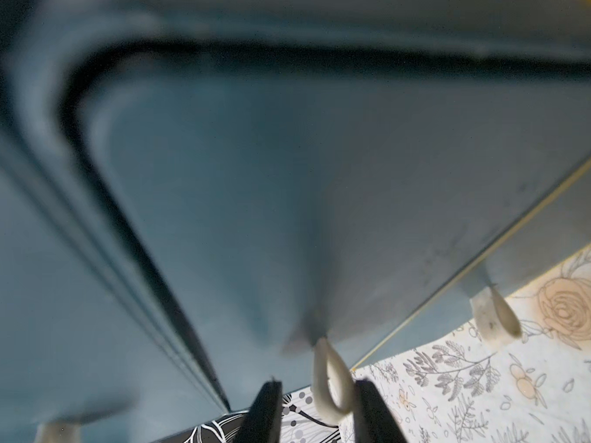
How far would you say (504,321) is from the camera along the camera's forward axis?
106 mm

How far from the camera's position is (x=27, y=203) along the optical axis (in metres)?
0.035

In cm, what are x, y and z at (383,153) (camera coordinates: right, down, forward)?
(1.2, -0.9, 4.0)

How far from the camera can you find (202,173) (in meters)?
0.036

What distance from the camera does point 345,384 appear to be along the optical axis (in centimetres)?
8.7

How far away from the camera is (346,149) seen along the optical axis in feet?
0.125

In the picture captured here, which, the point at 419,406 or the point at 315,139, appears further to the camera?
the point at 419,406

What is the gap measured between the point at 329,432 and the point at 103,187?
639mm

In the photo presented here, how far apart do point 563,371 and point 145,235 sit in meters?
0.180

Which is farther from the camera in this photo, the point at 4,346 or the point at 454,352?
the point at 454,352

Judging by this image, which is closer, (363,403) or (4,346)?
(4,346)

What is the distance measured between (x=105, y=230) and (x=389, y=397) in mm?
329

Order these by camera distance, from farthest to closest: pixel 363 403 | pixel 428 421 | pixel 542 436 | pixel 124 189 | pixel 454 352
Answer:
pixel 428 421, pixel 454 352, pixel 542 436, pixel 363 403, pixel 124 189

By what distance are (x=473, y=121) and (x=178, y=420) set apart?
0.148 metres

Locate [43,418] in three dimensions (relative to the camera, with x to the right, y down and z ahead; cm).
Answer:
(-6.4, 4.7, 7.8)

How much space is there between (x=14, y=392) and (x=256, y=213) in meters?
0.066

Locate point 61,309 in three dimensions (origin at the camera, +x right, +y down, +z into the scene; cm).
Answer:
(-3.5, 1.3, 4.7)

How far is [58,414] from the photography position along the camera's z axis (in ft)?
0.258

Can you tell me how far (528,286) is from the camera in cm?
13.7

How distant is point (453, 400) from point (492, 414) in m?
0.033

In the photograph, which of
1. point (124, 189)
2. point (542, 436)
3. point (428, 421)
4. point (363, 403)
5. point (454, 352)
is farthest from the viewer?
point (428, 421)

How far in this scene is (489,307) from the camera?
0.110 meters

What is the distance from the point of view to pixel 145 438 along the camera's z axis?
0.450 ft
